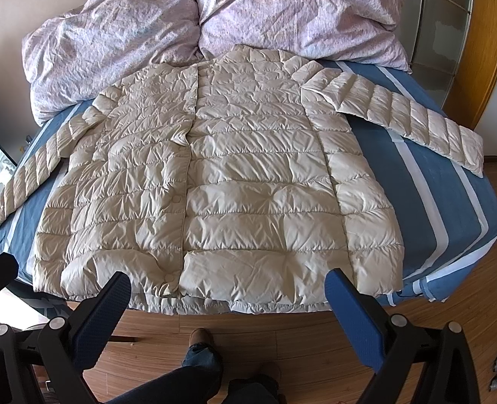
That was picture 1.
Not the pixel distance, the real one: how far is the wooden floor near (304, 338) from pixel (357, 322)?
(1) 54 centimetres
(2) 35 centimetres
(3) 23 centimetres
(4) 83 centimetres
4
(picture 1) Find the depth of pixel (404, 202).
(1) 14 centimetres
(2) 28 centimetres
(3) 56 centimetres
2
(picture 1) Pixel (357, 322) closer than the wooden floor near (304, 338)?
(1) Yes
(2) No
1
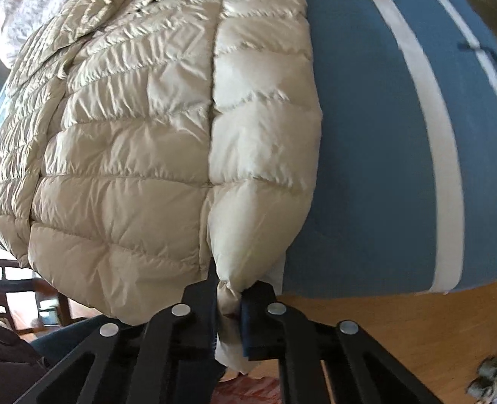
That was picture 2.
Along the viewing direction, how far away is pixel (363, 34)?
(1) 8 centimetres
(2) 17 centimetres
2
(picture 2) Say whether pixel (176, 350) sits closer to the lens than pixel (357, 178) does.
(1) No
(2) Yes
2
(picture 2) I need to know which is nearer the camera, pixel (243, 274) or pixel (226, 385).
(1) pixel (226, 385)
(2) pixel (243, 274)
2
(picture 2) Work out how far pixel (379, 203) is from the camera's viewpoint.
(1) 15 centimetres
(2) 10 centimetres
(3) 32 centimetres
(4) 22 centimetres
1
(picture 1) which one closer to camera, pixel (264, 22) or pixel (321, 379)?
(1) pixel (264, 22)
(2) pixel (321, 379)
1
